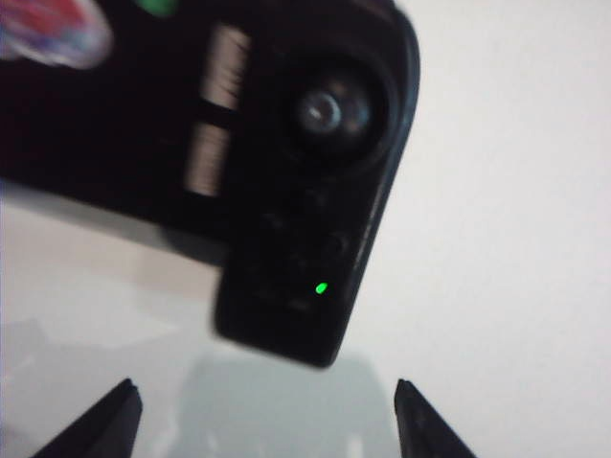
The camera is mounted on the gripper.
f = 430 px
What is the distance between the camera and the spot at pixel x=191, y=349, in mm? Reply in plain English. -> The camera is separated from the spot at pixel x=191, y=349 by 180 millimeters.
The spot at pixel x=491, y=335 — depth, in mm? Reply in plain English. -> Seen from the camera, the spot at pixel x=491, y=335 lies at a depth of 159 millimeters.
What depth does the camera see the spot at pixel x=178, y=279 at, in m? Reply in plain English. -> The spot at pixel x=178, y=279 has a depth from the camera of 0.171 meters.
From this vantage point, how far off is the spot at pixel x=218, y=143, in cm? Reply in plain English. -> The spot at pixel x=218, y=143 sits 12.0 centimeters from the camera.
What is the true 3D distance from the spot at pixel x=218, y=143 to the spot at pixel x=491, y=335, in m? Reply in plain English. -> The spot at pixel x=491, y=335 lies at a distance from the spot at pixel x=218, y=143 of about 0.118 meters.
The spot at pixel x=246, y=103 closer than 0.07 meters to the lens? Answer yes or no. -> no
